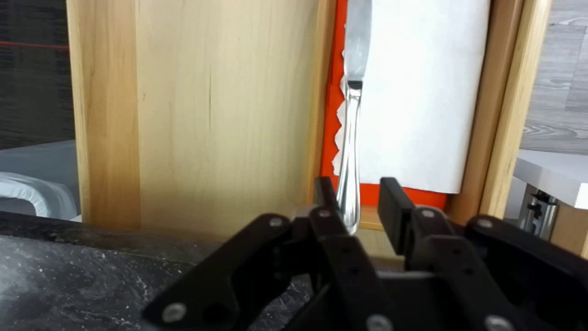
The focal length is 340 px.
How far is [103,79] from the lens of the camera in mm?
325

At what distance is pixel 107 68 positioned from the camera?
328mm

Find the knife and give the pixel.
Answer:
(352, 128)

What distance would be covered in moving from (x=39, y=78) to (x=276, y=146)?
121.6 cm

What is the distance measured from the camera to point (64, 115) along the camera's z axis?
1.193 m

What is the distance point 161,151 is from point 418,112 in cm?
28.3

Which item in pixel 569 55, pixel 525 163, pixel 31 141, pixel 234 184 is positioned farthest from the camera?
pixel 31 141

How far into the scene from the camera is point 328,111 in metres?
0.336

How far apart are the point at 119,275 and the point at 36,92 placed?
4.159 ft

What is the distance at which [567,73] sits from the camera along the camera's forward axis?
95.3cm

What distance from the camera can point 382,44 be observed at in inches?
12.34

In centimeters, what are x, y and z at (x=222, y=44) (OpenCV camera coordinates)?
(-7.8, -12.8, 35.4)

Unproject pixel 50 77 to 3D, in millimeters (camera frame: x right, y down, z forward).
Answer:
(-848, -306, 1167)

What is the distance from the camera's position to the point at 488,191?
28.2 cm

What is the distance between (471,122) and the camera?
30.9 centimetres

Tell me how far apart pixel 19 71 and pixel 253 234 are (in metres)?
1.471

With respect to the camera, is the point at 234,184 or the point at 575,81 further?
the point at 575,81

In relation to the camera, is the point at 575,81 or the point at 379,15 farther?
the point at 575,81
